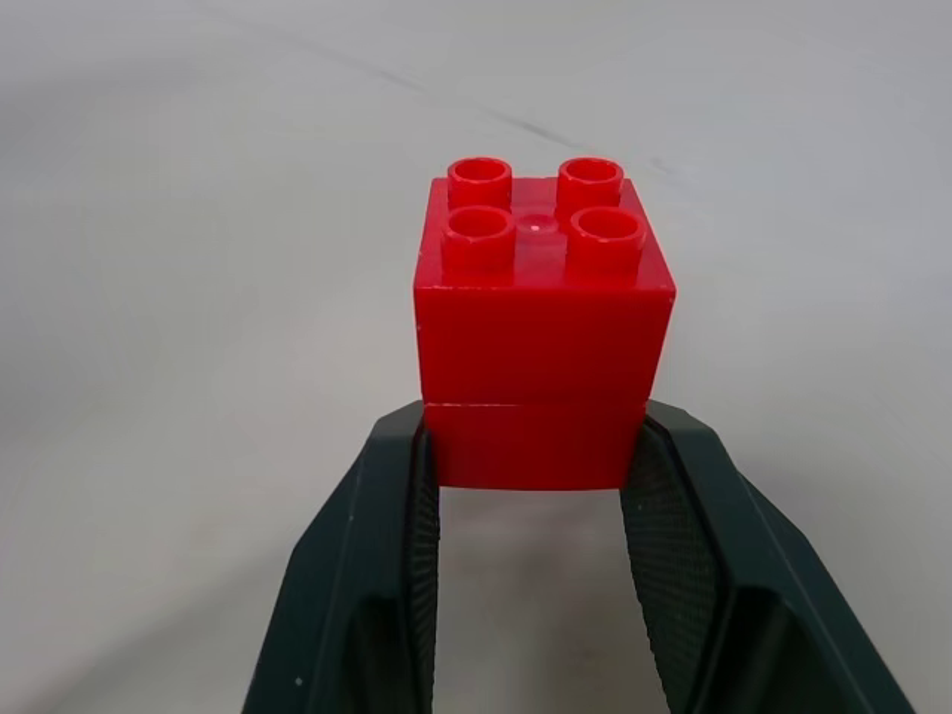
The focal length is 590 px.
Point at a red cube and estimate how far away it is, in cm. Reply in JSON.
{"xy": [543, 286], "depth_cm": 7.1}
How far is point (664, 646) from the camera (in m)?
0.07
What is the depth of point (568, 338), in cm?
7.4
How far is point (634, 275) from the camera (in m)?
0.07
